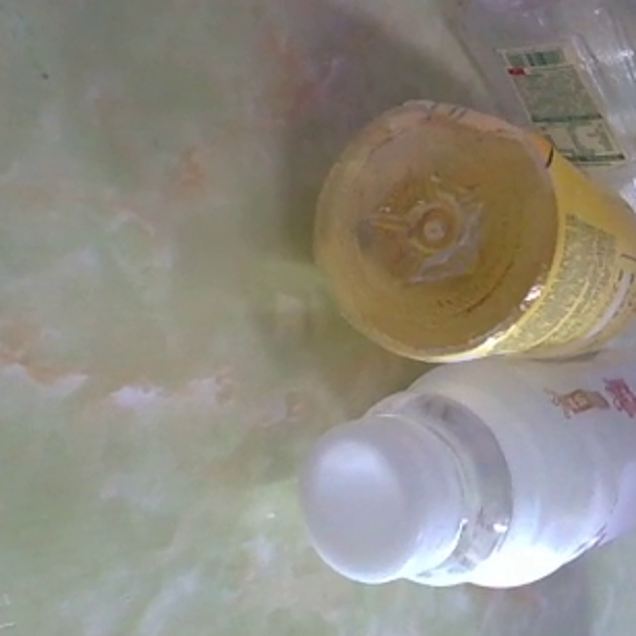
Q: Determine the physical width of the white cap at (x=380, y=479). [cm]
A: About 4.1 centimetres.
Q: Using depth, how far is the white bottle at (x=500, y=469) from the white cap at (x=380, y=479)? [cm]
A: 3.6 centimetres or so.
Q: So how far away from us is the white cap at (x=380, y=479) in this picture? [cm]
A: Somewhere near 20.0 centimetres.
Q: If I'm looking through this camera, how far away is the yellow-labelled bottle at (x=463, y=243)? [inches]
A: Approximately 7.8 inches.
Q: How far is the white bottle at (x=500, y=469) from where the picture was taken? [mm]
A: 212 millimetres or so.
